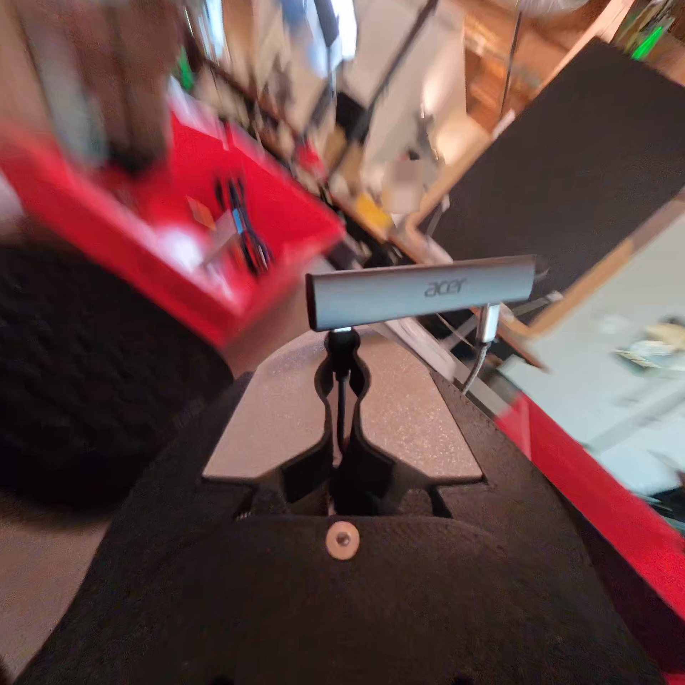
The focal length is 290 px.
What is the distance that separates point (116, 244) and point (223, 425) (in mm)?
215

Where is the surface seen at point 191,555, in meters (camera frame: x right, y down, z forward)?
(-0.025, 0.035, 0.048)

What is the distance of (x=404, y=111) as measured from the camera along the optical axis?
4.25m

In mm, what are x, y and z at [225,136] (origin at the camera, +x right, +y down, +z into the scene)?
(-171, -301, 419)

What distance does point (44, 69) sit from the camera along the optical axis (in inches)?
4.33

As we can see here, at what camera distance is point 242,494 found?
0.199 feet

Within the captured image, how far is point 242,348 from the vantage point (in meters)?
0.27

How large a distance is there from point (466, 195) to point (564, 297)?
0.830ft

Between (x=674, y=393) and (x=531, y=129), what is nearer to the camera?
(x=531, y=129)

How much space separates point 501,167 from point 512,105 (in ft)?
21.03

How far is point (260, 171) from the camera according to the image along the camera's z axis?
1.414 feet

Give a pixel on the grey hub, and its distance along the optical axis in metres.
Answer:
(415, 293), 0.117 metres

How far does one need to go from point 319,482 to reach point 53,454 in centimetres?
12.9

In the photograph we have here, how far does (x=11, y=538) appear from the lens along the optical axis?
0.11 meters

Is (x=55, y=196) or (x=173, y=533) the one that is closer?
(x=173, y=533)

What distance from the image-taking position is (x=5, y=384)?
0.426ft

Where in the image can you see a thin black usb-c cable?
(341,398)

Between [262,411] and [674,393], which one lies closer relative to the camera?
[262,411]

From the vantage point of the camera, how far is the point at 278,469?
6.5cm
